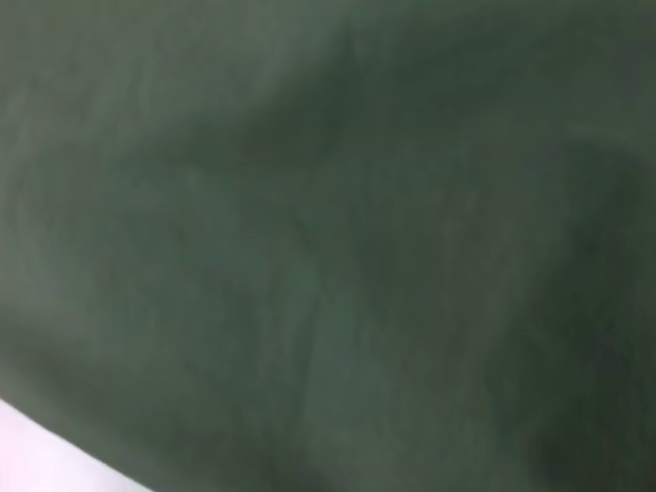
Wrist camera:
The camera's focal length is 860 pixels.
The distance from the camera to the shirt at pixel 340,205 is 259 millimeters.
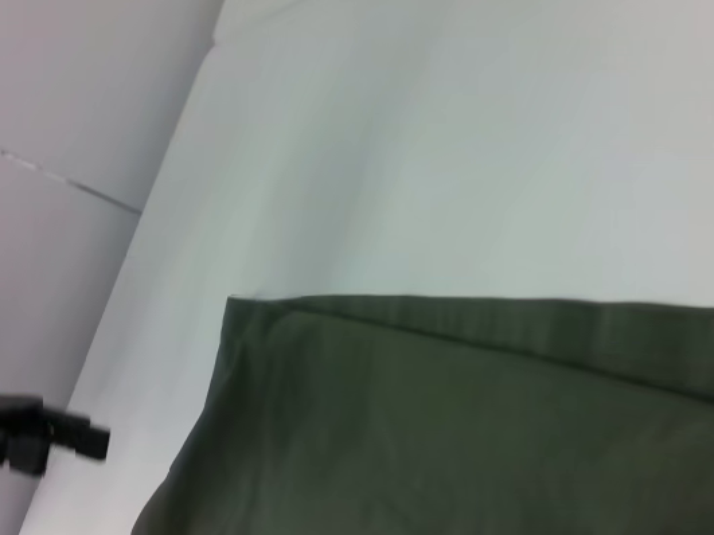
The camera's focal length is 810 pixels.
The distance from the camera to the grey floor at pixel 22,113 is 930 millimeters.
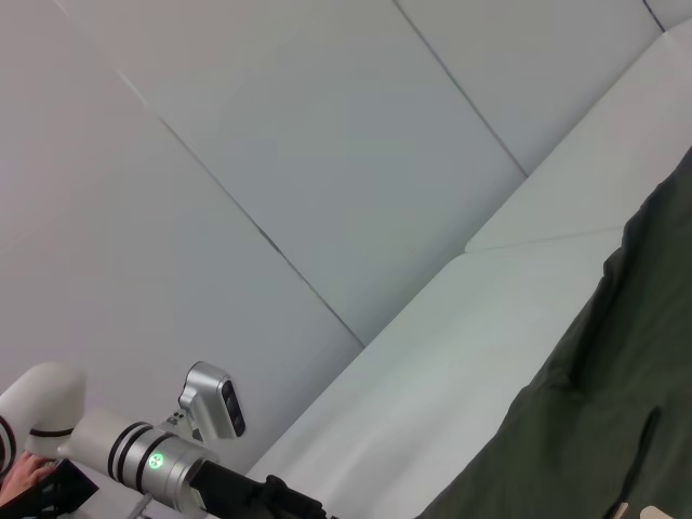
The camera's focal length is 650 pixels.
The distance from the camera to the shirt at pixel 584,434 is 455 millimeters.
